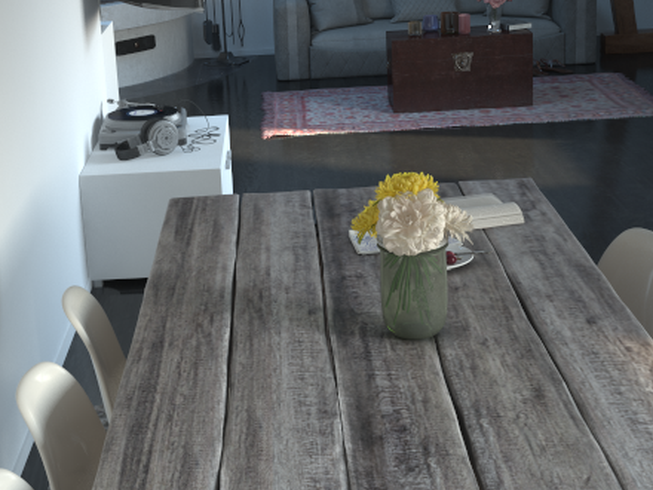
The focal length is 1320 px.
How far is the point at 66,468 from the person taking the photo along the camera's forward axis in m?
2.80

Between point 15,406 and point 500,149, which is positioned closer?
point 15,406

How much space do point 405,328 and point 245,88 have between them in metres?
7.13

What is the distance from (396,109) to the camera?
8.74 m

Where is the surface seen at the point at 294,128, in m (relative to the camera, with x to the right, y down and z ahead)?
(-0.21, -0.75, 8.45)

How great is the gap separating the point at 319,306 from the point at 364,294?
0.42 ft

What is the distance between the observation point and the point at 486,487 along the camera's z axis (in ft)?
7.50

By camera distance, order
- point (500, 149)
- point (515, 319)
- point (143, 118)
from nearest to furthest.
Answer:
point (515, 319) < point (143, 118) < point (500, 149)

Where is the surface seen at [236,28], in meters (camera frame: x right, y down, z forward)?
(-0.77, -1.85, 11.18)

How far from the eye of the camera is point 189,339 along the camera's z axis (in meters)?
2.96

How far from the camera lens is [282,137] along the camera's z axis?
27.1ft

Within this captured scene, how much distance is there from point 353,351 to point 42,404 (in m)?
0.67

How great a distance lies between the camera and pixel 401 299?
2858 millimetres

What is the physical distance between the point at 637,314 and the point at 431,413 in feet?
3.73

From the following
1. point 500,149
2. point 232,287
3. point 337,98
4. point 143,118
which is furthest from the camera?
point 337,98

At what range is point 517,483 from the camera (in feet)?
7.51

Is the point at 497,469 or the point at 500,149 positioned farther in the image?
the point at 500,149

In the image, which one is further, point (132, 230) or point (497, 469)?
point (132, 230)

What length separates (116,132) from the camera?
19.4 ft

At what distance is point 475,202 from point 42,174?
1.69 m

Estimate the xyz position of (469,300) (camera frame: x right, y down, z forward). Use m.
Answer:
(0.33, 0.13, 3.14)

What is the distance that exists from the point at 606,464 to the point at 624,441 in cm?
9

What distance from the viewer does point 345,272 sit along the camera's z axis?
3362 mm
